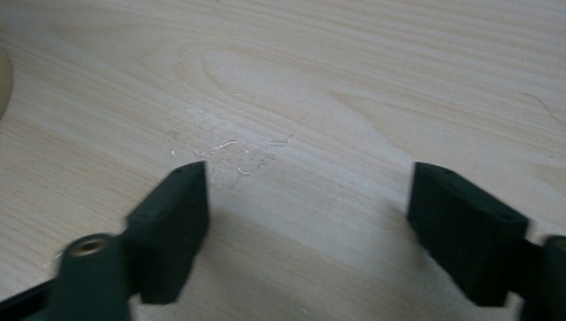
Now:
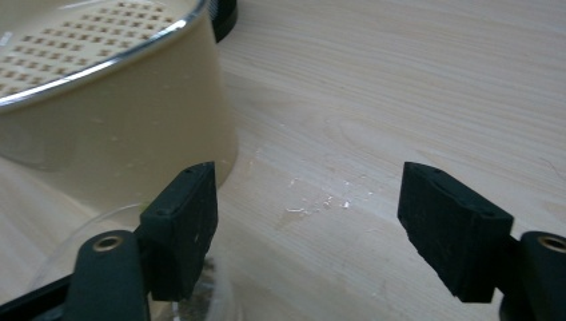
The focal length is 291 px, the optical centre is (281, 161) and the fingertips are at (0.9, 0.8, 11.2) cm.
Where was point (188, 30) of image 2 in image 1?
out of view
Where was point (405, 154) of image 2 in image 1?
[309, 100]
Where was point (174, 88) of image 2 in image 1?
out of view
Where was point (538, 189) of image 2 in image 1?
[527, 144]
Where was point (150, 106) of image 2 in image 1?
out of view
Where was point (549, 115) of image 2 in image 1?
[530, 29]
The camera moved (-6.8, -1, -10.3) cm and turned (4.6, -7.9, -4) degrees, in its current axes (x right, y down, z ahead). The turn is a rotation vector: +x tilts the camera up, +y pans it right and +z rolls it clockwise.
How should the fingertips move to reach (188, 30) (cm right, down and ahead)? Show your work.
Same point in image 1: out of view, so can't triangulate
Depth ≈ 13.5 cm
Right of the camera = (x − centre x) × depth / focal length = (188 − 281) × 13.5 / 291 = -4.3 cm
Down from the camera = (y − centre y) × depth / focal length = (30 − 161) × 13.5 / 291 = -6.1 cm
From the fingertips = (right, down, depth) − fingertips = (-4.3, -6.1, 13.5) − (0.9, 0.8, 11.2) = (-5.2, -6.9, 2.3) cm
If I closed now, would that point be between the fingertips? no
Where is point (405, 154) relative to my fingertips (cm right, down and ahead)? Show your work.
Same point in image 1: (309, 100)
Lens distortion: small
Without the rotation = (309, 100) rotated by (-4.6, 7.9, 4) degrees = (353, 126)
Disparity in x = 353 − 405 = -52 px
Pixels from centre = 353 − 281 = 72 px
Depth = (focal length × move right − pixels from centre × move ahead) / disparity = (291 × (-6.8) − 72 × (-10.3)) / (-52) = (-1978.8 − (-741.6)) / (-52) = -1237.2 / (-52) = 23.8 cm
Right of the camera = (x − centre x) × depth / focal length = (405 − 281) × 23.8 / 291 = 10.1 cm
Down from the camera = (y − centre y) × depth / focal length = (154 − 161) × 23.8 / 291 = -0.6 cm
From the fingertips = (right, down, depth) − fingertips = (10.1, -0.6, 23.8) − (0.9, 0.8, 11.2) = (9.2, -1.4, 12.6) cm
If I closed now, would that point be between the fingertips? no
